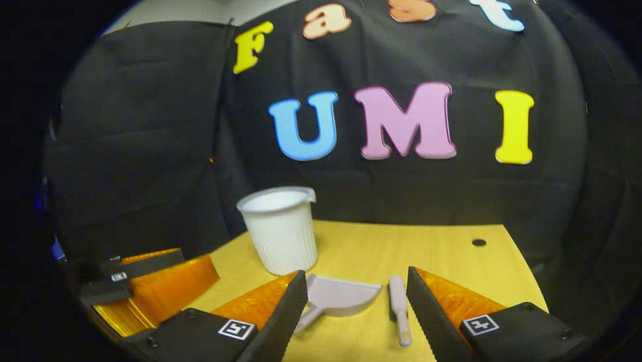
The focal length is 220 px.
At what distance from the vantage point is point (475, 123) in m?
0.455

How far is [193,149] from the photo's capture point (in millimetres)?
884

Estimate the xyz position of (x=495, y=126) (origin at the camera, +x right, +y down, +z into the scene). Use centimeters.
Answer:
(47.9, -18.4, 42.8)

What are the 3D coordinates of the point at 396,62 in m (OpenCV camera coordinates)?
(0.207, -0.401, 0.503)

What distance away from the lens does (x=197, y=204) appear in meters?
0.906

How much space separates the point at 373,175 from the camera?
0.648 m

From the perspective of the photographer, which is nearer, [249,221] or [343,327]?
[343,327]

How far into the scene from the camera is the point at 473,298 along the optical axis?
0.257 ft

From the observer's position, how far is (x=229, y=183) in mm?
950

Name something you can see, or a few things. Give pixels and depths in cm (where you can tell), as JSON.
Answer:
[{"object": "garbage bin", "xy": [282, 230], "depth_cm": 46.1}, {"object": "desktop", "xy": [455, 256], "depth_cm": 43.7}, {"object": "dustpan", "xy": [343, 295]}, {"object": "small broom", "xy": [398, 309], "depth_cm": 26.9}]

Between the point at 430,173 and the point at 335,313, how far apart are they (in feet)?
1.609

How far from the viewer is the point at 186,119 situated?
2.740 feet

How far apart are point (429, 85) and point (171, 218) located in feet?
3.915

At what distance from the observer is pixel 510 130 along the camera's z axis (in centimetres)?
40.7

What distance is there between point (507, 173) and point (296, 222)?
61.7 cm

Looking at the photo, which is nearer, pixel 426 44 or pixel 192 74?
pixel 426 44

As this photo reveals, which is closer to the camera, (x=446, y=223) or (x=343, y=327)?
(x=343, y=327)

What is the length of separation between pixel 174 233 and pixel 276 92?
0.862m
